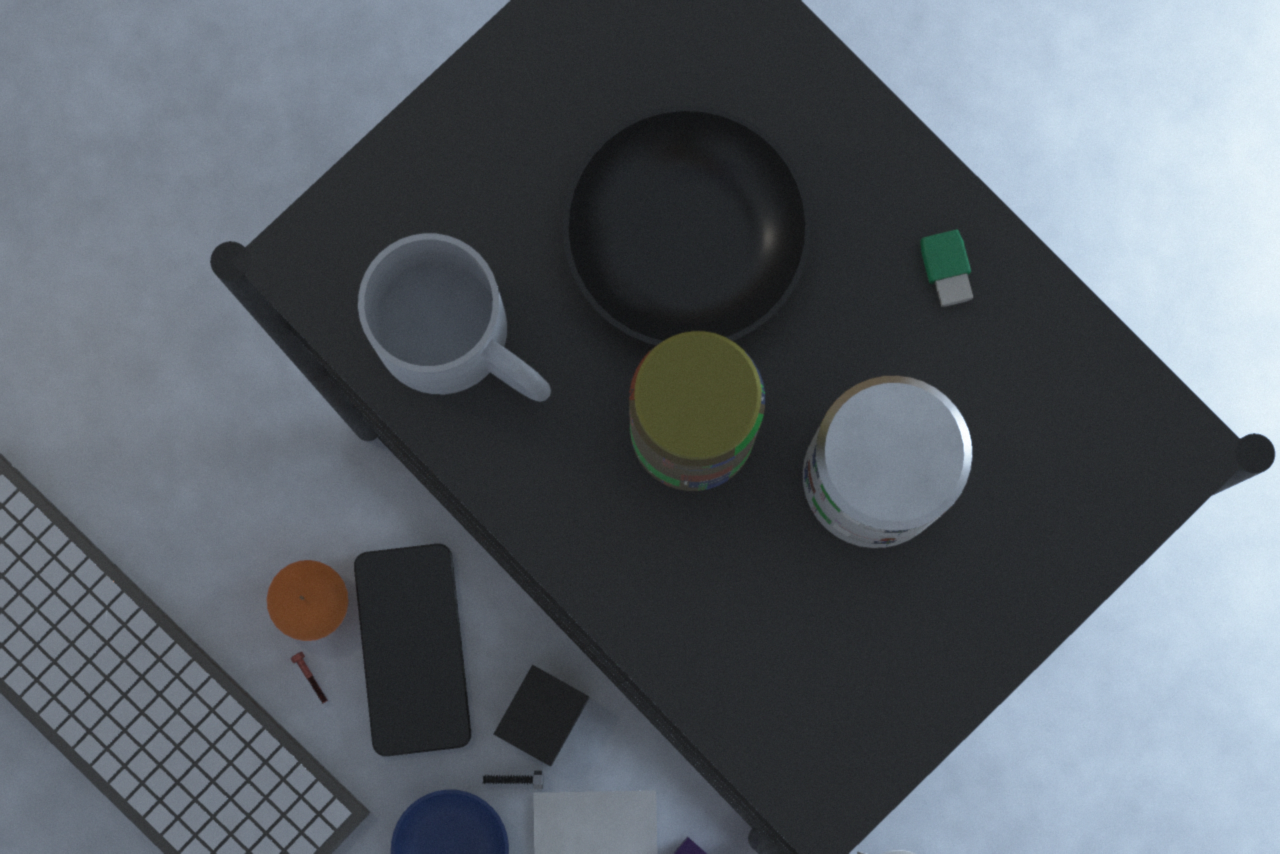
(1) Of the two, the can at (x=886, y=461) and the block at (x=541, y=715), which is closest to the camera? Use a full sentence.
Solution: Of the can at (x=886, y=461) and the block at (x=541, y=715), nearest the camera position is the can.
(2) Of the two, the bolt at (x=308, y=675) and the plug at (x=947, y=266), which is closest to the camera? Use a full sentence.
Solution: Of the bolt at (x=308, y=675) and the plug at (x=947, y=266), nearest the camera position is the plug.
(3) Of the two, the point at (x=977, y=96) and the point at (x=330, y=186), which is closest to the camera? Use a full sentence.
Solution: Of the point at (x=977, y=96) and the point at (x=330, y=186), nearest the camera position is the point at (x=330, y=186).
